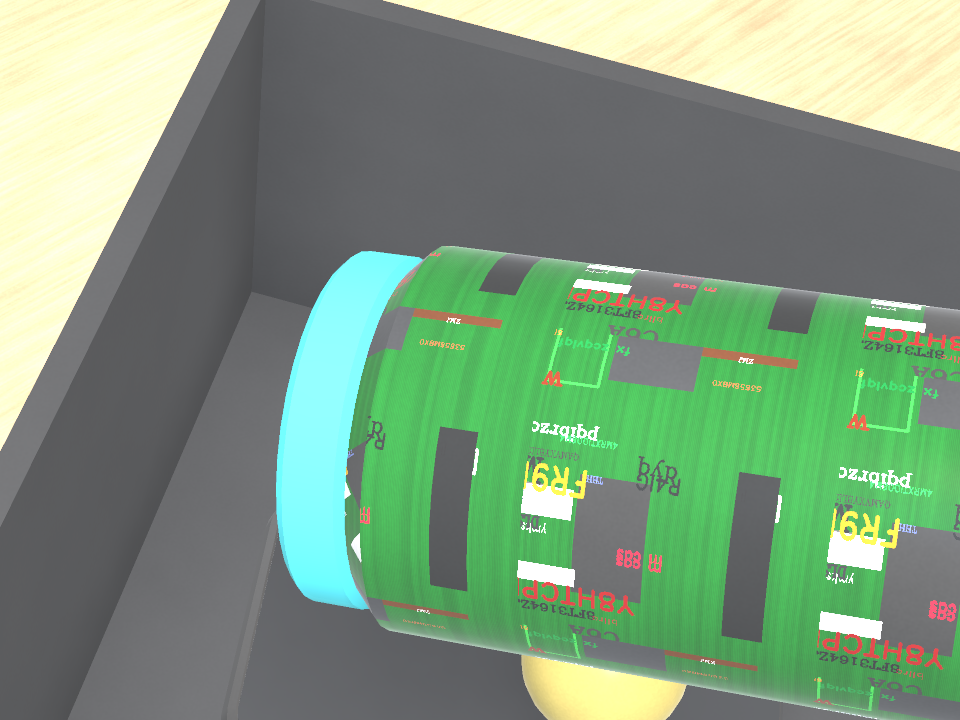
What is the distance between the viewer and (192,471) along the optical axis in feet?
1.644

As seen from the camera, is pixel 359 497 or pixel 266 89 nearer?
pixel 359 497

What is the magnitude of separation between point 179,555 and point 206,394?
2.08 inches

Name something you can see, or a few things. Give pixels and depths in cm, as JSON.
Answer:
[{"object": "jar", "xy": [635, 474], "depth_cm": 34.6}]

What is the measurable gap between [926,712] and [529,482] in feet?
0.290

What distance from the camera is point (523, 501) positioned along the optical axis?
35.1cm

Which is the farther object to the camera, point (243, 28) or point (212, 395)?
point (212, 395)

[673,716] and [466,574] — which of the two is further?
[673,716]

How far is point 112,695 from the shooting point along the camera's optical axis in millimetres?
457

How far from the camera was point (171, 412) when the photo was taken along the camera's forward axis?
0.476m

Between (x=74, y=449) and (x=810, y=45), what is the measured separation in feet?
1.167

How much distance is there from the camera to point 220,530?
0.491 meters

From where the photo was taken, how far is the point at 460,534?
357 mm

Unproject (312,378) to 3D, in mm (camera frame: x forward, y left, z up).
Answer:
(367, 34, -4)

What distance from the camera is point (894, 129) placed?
62.7cm

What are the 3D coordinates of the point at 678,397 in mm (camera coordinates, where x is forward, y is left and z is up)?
(348, -38, -7)

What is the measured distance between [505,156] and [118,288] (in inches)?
4.99

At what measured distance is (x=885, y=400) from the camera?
0.341 metres
